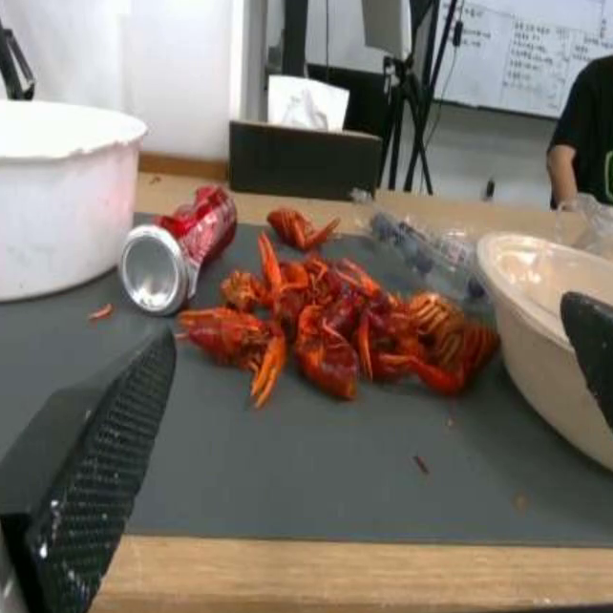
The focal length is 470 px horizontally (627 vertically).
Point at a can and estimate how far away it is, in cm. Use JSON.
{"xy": [165, 255], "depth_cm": 35.3}
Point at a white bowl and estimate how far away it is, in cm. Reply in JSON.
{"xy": [3, 200], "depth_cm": 32.4}
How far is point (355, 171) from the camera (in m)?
0.722
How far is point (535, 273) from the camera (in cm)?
38.2
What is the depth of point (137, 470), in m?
0.097
